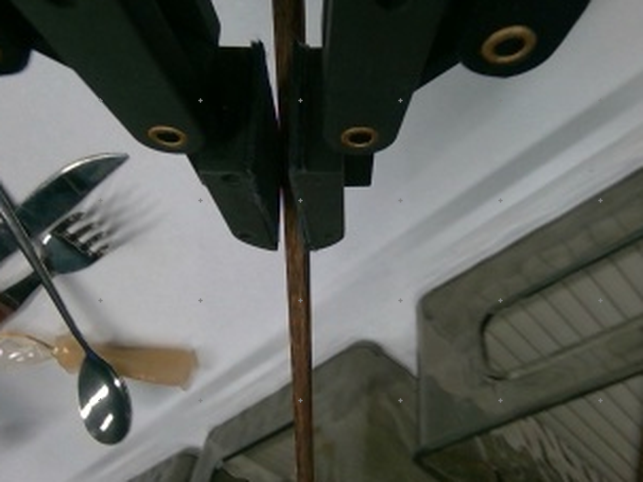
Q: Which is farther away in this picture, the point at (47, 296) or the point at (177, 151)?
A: The point at (47, 296)
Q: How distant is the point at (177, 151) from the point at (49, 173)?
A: ~16.3 cm
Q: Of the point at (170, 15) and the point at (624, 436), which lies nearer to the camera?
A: The point at (170, 15)
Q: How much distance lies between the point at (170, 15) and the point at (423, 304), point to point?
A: ~17.2 cm
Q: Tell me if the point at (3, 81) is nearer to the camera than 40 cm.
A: Yes
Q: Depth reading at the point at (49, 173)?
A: ~20.5 cm
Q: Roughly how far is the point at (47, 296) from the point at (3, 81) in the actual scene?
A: ~11.8 cm
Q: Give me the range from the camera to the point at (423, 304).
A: ~20.9 cm
